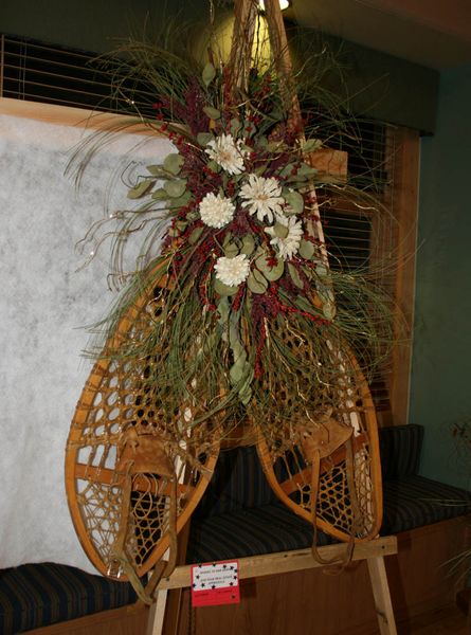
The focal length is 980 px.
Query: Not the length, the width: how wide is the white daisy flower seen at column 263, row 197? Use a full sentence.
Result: To fit around the white daisy flower seen at column 263, row 197, the fingers should spread 0.4 ft.
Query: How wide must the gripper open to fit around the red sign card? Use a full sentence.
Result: To fit around the red sign card, the fingers should spread 0.4 ft.
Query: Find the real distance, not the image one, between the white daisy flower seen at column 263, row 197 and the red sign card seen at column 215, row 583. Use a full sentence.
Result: The estimated distance from the red sign card seen at column 215, row 583 to the white daisy flower seen at column 263, row 197 is 3.1 ft.
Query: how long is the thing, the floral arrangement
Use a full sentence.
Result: In real life, the floral arrangement is about 2.8 ft long.
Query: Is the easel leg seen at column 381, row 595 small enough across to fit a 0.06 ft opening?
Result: Nope.
